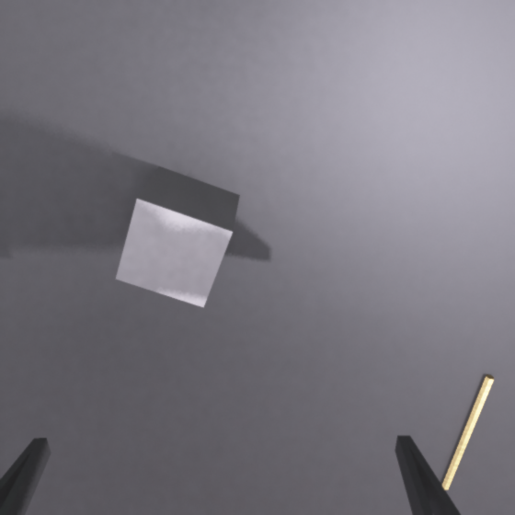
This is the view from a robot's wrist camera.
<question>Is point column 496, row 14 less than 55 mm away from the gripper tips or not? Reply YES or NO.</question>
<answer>NO.</answer>
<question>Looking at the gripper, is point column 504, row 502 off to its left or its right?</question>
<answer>right</answer>
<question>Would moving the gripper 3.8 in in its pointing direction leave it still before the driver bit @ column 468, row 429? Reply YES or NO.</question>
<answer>NO.</answer>
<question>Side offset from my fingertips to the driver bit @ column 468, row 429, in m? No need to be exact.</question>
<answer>right by 0.10</answer>
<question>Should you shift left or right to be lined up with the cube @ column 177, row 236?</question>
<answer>left</answer>
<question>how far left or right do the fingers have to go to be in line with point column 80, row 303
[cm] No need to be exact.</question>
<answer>left by 6</answer>
